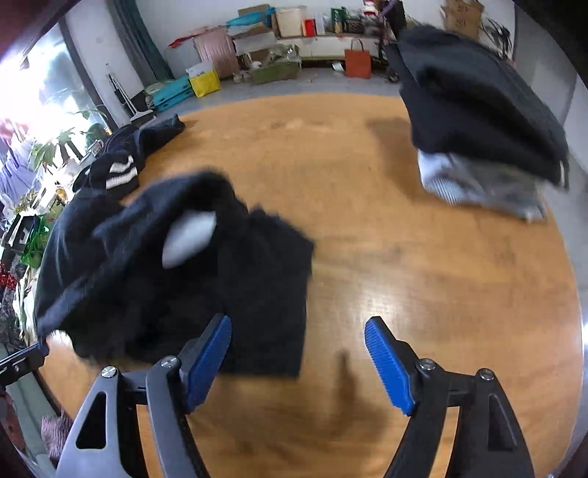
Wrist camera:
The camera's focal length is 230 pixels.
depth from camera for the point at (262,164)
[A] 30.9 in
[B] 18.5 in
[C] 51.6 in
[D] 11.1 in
D
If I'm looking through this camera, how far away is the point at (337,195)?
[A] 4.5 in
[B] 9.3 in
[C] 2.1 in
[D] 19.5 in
B
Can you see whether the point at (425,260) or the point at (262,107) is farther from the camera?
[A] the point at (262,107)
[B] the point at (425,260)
A
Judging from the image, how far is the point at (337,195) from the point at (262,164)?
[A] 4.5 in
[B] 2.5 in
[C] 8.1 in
A
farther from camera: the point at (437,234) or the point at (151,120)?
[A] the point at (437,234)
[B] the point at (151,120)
B
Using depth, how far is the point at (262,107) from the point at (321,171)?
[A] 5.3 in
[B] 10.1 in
B
